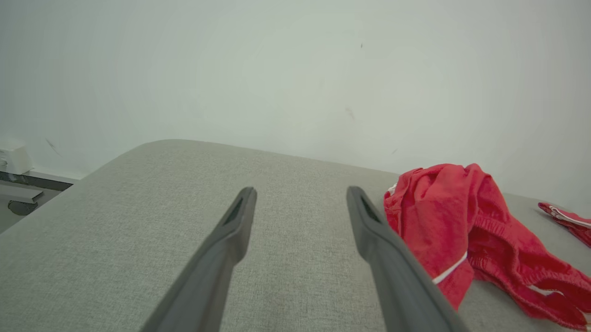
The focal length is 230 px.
Point (176, 128) or point (114, 249): which one is farther away from the camera?

point (176, 128)

Could you work out the distance between point (530, 292) and point (176, 128) (inches)?

30.4

Distance of point (284, 237) from the lens (inches)?

10.3

Point (73, 14) — depth (inches)?

21.4

Find the distance between point (114, 249) and point (424, 93). I need it in inches.

27.5

Please estimate how far point (284, 237) lies from point (184, 118). I need it in inches.

21.1

Which has the larger distance to the camera, point (530, 292) or point (424, 93)?

point (424, 93)

